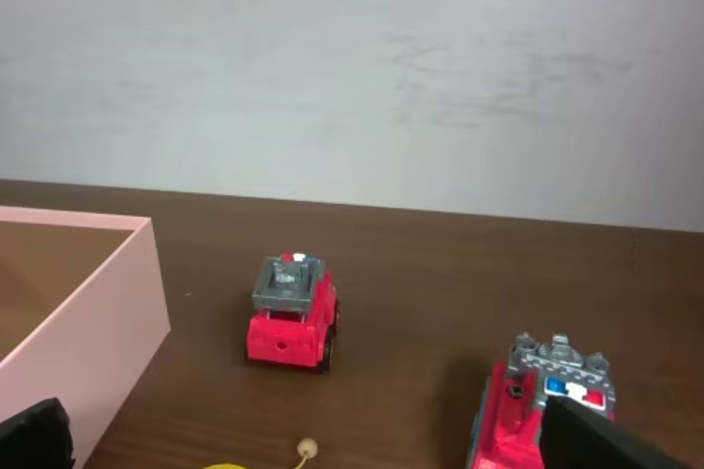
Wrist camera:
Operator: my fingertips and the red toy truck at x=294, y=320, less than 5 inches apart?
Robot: no
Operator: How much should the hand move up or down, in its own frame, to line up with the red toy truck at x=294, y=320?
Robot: down 3.9 inches
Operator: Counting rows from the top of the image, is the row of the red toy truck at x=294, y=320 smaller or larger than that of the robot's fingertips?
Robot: smaller
